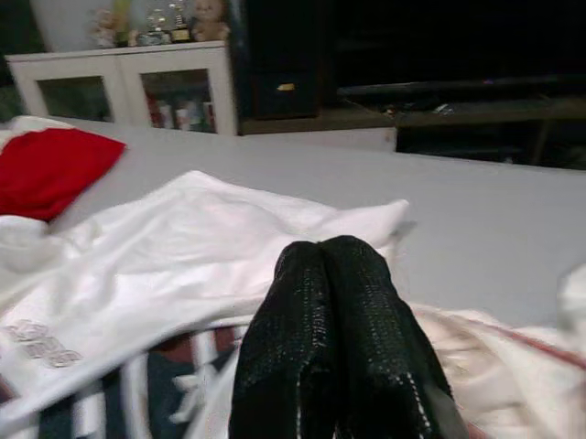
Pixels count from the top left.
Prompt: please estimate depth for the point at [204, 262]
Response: 0.366 meters

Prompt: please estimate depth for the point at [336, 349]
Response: 0.062 meters

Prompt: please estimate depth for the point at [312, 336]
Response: 0.061 meters

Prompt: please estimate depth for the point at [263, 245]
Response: 0.376 meters

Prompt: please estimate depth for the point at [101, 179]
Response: 0.656 meters

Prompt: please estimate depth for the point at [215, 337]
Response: 0.264 meters

